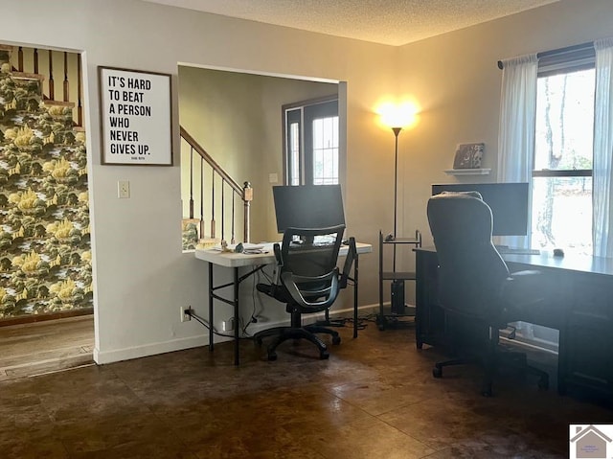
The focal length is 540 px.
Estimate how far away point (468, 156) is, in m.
4.367
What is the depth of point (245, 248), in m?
3.998
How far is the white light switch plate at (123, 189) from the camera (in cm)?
367.4
